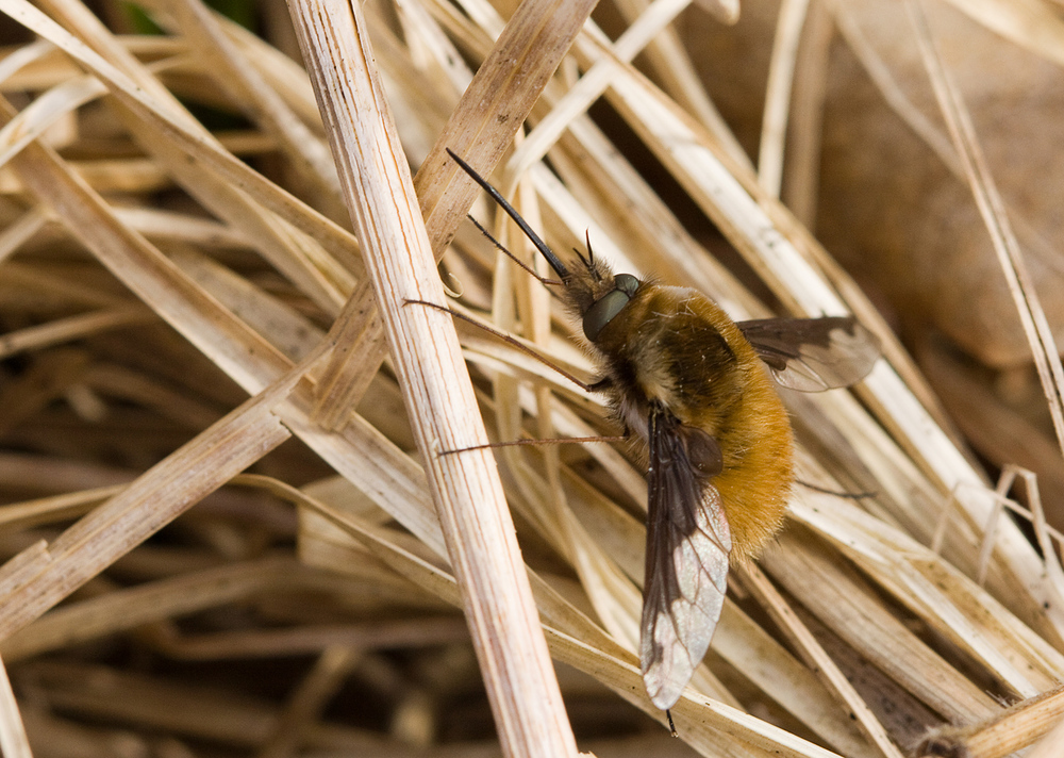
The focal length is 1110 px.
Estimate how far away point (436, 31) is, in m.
0.041
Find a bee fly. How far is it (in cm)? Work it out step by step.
Location: (698, 431)
Opposite edges: (677, 699), (685, 291)
Apparent size = sqrt((685 - 677)**2 + (699 - 291)**2) = 408 px
True size ~ 1.3 cm
Distance from the camera = focal length * true size / apparent size = 1110 * 1.3 / 408 = 3.5 cm
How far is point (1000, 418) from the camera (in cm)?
4.7
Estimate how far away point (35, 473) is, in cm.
4.7
